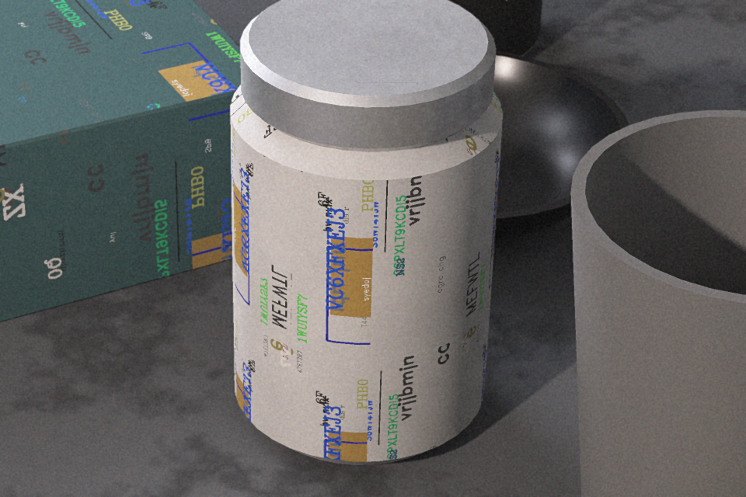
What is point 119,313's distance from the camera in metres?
0.594

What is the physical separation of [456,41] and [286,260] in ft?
0.220

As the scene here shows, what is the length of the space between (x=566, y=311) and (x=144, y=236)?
0.124 metres

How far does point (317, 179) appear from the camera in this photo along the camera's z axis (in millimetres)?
487

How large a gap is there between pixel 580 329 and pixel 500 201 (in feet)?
0.635

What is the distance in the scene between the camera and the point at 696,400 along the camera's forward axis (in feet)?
1.403

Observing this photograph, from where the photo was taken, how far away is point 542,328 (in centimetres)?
59.3

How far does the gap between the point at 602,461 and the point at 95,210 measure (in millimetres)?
189

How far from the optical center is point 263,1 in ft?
2.502

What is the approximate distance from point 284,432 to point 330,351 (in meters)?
0.032

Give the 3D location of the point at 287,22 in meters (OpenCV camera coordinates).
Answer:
(-0.021, -0.055, 0.508)

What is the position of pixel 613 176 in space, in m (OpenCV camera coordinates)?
(0.054, -0.016, 0.463)

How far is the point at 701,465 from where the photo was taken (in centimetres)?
43.8

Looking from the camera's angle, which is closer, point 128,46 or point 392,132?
point 392,132

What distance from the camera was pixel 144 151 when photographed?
0.583 m

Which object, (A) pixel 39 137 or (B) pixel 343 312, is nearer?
(B) pixel 343 312

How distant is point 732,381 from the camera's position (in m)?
0.422

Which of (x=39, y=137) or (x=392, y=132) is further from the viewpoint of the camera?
(x=39, y=137)

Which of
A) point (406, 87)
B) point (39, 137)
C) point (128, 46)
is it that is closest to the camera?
point (406, 87)

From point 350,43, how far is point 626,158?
76mm

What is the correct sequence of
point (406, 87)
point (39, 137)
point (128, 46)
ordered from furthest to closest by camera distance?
point (128, 46), point (39, 137), point (406, 87)

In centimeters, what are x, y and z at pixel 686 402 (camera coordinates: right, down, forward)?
(6.5, 3.2, 42.9)

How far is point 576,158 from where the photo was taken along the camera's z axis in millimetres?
654
